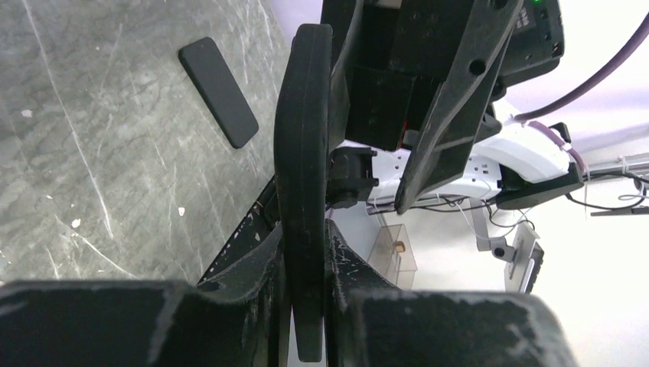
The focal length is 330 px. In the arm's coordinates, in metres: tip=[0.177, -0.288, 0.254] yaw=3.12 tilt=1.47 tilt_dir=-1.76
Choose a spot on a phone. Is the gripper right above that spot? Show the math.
Phone: at (199, 55)
Spot straight below the gripper: (51, 276)
Offset right in the picture ≈ 0.058 m
Offset up in the picture ≈ 0.295 m
Picture right, in the arm's axes = (cos(yaw), sin(yaw)) = (cos(3.12), sin(3.12)) = (-1.000, 0.022)
Picture up, in the arm's axes = (-sin(yaw), cos(yaw)) = (-0.022, -1.000)
Move = offset right × picture right + offset up × picture up = 0.058 × (-1.000, 0.022) + 0.295 × (-0.022, -1.000) = (-0.064, -0.294) m
Target = tip + move = (0.177, -0.288) + (-0.064, -0.294) = (0.113, -0.582) m
Length of the move = √((-0.064)² + (-0.294)²) = 0.301 m
Lined up (within 0.02 m)? 0.301 ≥ 0.02, so no
